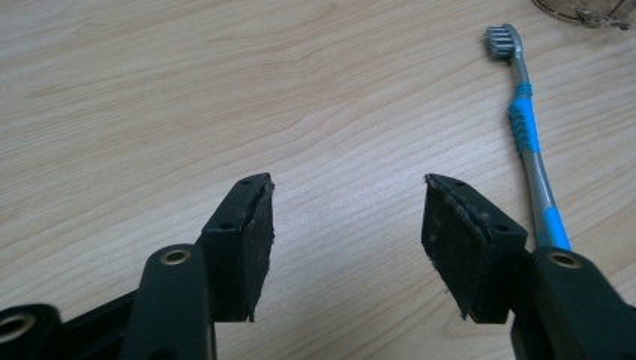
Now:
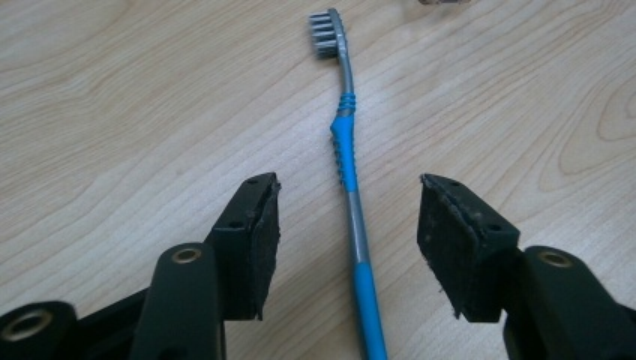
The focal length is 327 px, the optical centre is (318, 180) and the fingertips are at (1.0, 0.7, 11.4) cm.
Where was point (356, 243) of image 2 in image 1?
[544, 192]
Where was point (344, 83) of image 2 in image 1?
[519, 76]
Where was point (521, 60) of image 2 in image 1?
out of view
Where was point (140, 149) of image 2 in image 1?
[341, 101]
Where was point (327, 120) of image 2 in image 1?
[502, 103]
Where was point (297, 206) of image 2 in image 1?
[477, 163]
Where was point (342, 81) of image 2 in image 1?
[517, 76]
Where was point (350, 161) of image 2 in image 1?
[533, 129]
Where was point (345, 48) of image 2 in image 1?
[521, 51]
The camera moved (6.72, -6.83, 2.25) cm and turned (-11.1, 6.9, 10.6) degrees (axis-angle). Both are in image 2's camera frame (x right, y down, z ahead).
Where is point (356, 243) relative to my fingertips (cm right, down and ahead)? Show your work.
Same point in image 1: (544, 192)
Lens distortion: small
With the camera's turn undone = (544, 192) rotated by (11.1, -6.9, -10.6) degrees = (487, 93)
Disparity in y = 93 - 243 = -150 px
Pixels from centre = 93 - 180 = -87 px
Depth = (focal length * move down - pixels from centre * move ahead) / disparity = (327 * (-6.83) - (-87) * 2.25) / (-150) = (-2233.41 - (-195.75)) / (-150) = -2037.66 / (-150) = 13.6 cm
Right of the camera = (x - centre x) * depth / focal length = (356 - 318) * 13.6 / 327 = 1.6 cm
Down from the camera = (y - centre y) * depth / focal length = (243 - 180) * 13.6 / 327 = 2.6 cm
Offset = (right, down, depth) - fingertips = (1.6, 2.6, 13.6) - (1.0, 0.7, 11.4) = (0.6, 1.9, 2.2) cm
Between the fingers? no
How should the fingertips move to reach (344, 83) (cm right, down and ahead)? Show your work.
Same point in image 1: (519, 76)
Lens distortion: small
With the camera's turn undone = (519, 76) rotated by (11.1, -6.9, -10.6) degrees = (456, -24)
Disparity in x = 456 - 344 = 112 px
Pixels from centre = 456 - 318 = 138 px
Depth = (focal length * move right - pixels from centre * move ahead) / disparity = (327 * 6.72 - 138 * 2.25) / 112 = (2197.44 - 310.5) / 112 = 1886.94 / 112 = 16.8 cm
Right of the camera = (x - centre x) * depth / focal length = (344 - 318) * 16.8 / 327 = 1.3 cm
Down from the camera = (y - centre y) * depth / focal length = (83 - 180) * 16.8 / 327 = -5.0 cm
Offset = (right, down, depth) - fingertips = (1.3, -5.0, 16.8) - (1.0, 0.7, 11.4) = (0.3, -5.7, 5.4) cm
Between the fingers? no
